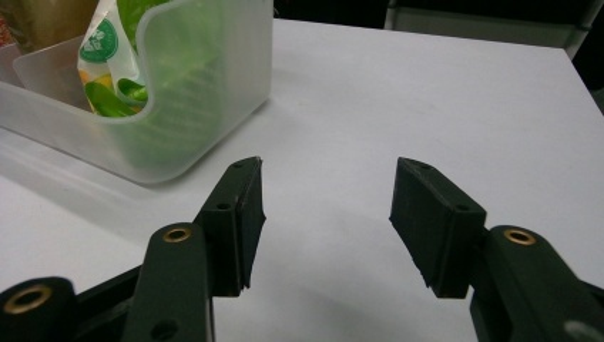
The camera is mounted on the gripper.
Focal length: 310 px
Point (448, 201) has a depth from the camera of 8 centimetres.
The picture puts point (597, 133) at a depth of 21 centimetres.
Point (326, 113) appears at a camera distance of 24 centimetres.
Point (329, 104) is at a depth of 25 centimetres.
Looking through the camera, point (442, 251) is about 8 centimetres away.
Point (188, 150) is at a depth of 17 centimetres.
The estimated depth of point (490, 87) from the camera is 27 centimetres.
